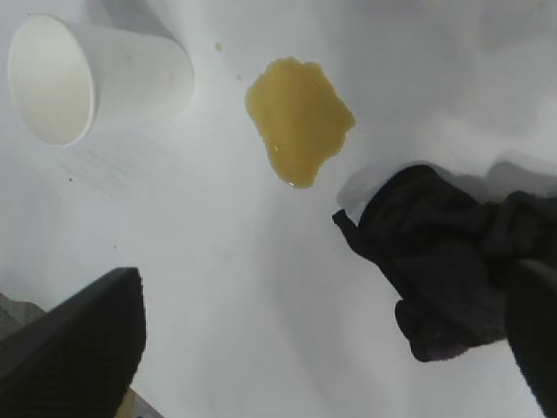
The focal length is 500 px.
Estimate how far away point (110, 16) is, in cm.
34.7
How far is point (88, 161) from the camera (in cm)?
38.5
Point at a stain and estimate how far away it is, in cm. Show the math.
Pixel: (303, 121)
Opposite edges: (265, 70), (325, 160)
Apparent size = √((325 - 265)² + (160 - 70)²) = 108 px
Actual size ≈ 6.3 cm
Distance = focal length · actual size / apparent size = 500 · 6.3 / 108 = 29.2 cm
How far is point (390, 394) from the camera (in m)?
0.286
